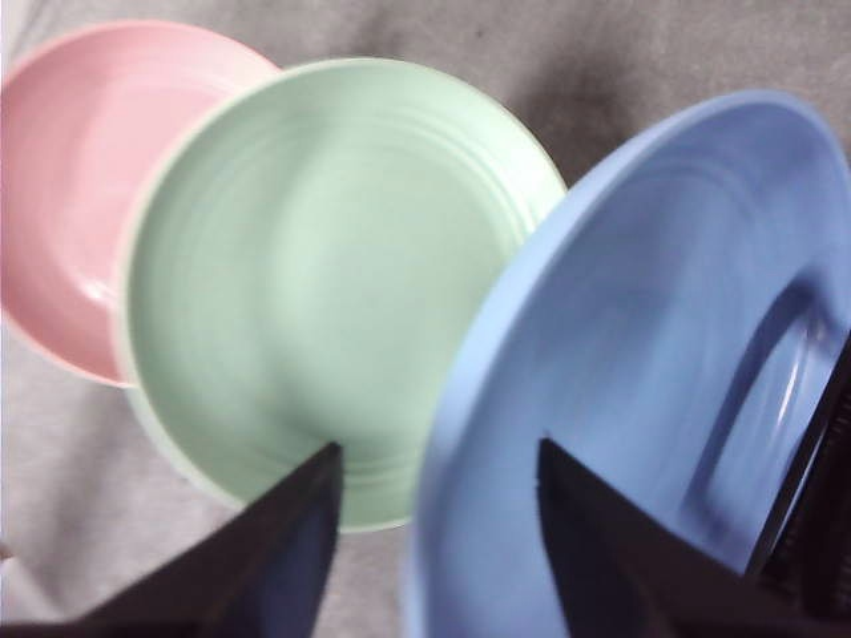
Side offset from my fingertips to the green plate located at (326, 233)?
4.9 cm left

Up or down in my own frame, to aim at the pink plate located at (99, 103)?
up

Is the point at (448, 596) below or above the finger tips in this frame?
below

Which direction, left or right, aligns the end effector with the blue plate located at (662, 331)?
right

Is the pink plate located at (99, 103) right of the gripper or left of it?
left

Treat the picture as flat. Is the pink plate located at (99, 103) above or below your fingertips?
above

